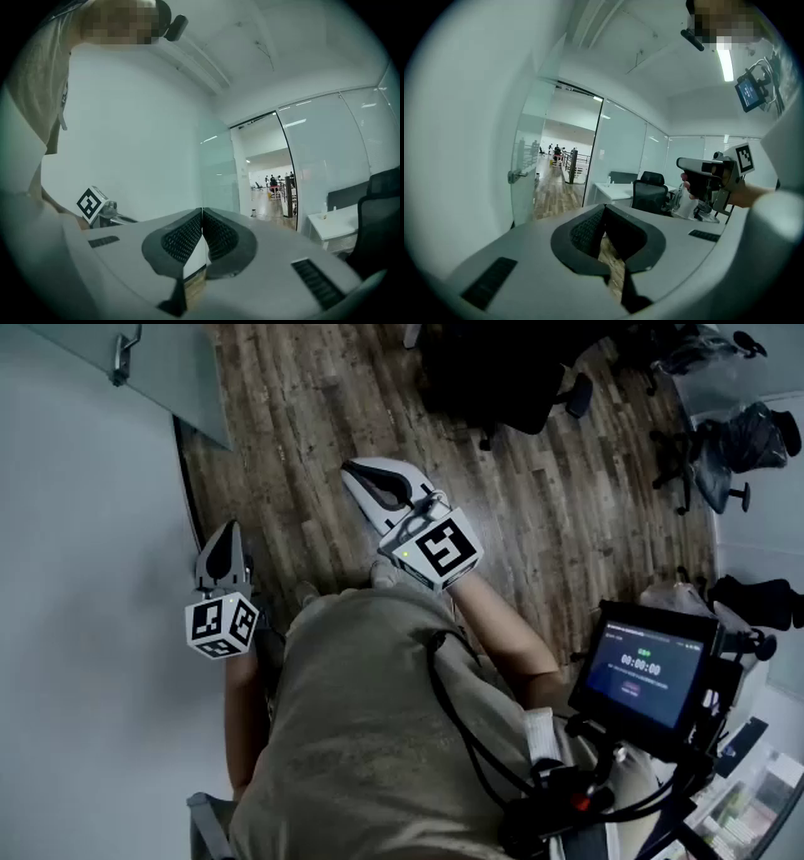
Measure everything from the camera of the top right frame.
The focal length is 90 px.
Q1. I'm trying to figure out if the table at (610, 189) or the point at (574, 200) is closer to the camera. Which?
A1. table at (610, 189)

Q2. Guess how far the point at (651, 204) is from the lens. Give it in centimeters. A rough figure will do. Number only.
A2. 117

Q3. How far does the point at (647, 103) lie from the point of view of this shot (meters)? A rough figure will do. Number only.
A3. 2.09

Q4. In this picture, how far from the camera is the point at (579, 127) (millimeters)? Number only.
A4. 3170

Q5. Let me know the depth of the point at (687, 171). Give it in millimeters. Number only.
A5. 192

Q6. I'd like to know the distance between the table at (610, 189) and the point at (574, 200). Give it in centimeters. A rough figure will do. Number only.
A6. 132

